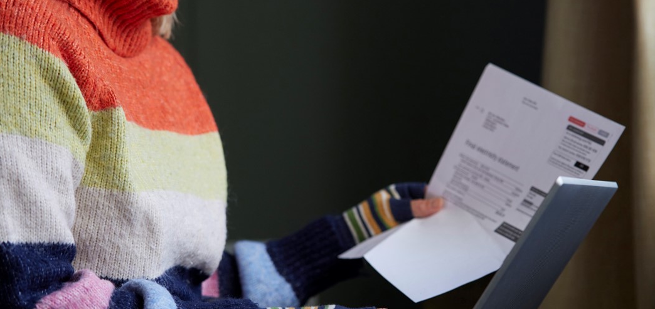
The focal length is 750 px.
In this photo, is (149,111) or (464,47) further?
(464,47)

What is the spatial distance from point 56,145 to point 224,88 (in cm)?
133

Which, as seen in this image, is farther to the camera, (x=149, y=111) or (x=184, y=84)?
(x=184, y=84)

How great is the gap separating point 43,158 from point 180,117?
1.21 ft

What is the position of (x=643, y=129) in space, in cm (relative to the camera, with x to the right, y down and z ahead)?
(55, -4, 129)

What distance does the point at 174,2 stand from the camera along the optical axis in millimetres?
1053

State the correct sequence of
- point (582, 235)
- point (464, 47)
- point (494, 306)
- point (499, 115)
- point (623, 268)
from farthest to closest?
point (464, 47)
point (623, 268)
point (499, 115)
point (582, 235)
point (494, 306)

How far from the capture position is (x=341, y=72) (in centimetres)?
202

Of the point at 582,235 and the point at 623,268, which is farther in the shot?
the point at 623,268

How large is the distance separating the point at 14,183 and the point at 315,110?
4.40 feet

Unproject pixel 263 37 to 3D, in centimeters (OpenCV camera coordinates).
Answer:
(-18, -32, 207)

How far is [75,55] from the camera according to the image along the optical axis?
843 millimetres

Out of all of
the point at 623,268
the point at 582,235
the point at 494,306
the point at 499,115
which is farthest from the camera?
the point at 623,268

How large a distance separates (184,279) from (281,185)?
108 cm

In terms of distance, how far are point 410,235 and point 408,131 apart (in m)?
0.84

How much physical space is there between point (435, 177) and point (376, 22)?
0.84 m

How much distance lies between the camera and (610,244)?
141 cm

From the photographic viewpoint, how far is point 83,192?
0.85 m

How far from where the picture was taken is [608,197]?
2.79 ft

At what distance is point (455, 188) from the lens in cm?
122

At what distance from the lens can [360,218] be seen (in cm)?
127

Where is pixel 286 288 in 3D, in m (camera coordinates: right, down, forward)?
(-0.07, 0.22, 1.22)

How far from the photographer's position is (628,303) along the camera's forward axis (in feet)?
4.58
